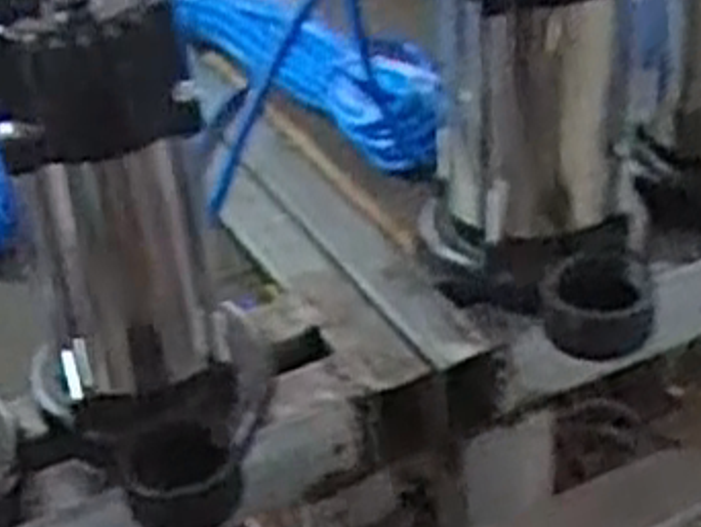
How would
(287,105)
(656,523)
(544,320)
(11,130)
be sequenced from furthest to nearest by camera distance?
(287,105) > (544,320) > (656,523) > (11,130)

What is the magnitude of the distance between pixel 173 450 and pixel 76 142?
16.7 cm

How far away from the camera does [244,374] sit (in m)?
0.687

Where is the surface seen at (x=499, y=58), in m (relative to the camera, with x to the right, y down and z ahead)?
(0.074, -0.102, 0.702)

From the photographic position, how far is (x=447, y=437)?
763 millimetres

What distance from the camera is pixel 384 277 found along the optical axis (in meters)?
0.795

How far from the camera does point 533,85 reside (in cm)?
71.4

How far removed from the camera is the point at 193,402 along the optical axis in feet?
2.169

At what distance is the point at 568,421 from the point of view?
1500 mm

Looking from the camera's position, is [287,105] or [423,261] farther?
[287,105]

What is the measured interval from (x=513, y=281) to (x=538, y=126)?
84 millimetres

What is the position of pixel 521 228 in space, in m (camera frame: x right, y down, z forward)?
(0.092, -0.018, 0.747)

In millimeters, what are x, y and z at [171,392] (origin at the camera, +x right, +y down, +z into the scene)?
(-88, 63, 661)

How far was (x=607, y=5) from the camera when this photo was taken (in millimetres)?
697

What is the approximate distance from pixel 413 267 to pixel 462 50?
144 mm

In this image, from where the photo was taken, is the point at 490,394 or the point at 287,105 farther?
the point at 287,105

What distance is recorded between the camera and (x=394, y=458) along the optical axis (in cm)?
73.6

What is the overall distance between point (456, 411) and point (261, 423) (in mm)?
116

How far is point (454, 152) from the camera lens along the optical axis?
763 mm

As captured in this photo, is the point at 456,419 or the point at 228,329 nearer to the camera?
the point at 228,329

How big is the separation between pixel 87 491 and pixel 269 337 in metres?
0.144

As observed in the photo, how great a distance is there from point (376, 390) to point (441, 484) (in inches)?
4.11

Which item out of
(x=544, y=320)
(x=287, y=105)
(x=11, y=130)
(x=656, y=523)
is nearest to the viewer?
(x=11, y=130)
